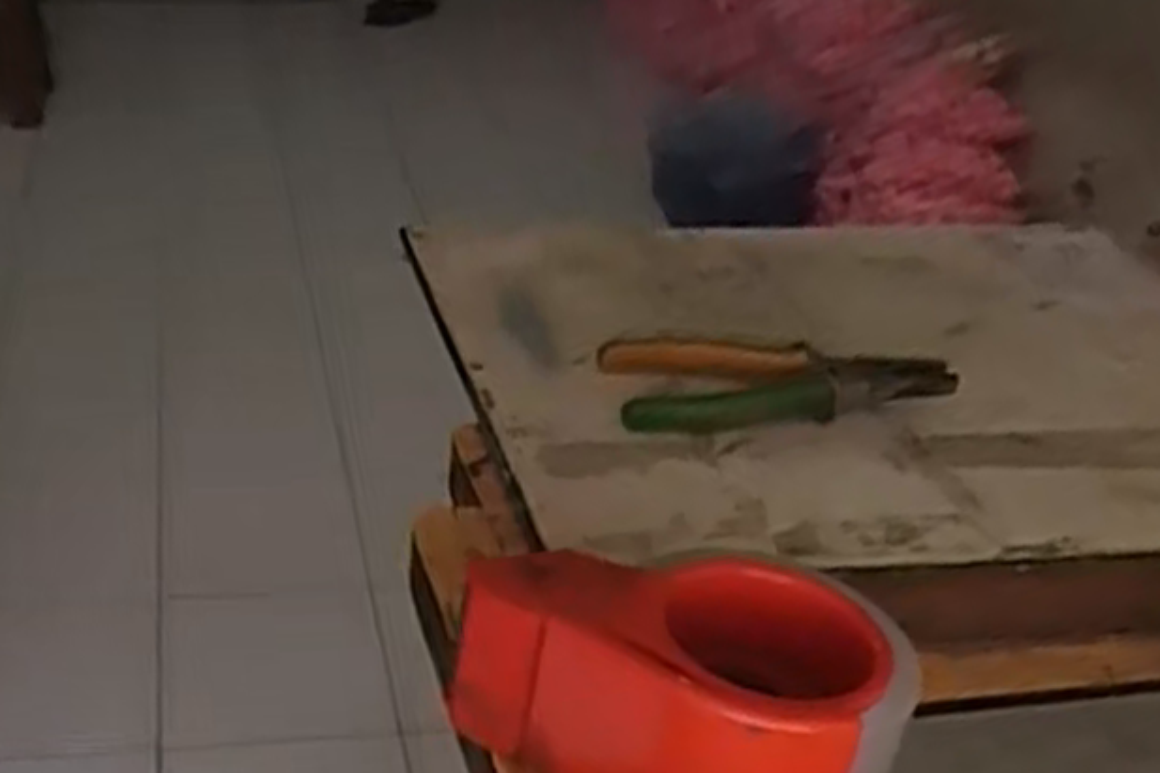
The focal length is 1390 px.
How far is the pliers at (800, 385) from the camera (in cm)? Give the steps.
Edge pixels: (602, 372), (956, 372)
Real size across the view ≈ 17.4 cm
Size in the image = 956 − 602 = 354 px
Depth = focal length × real size / size in the image = 1390 × 17.4 / 354 = 68.3 cm
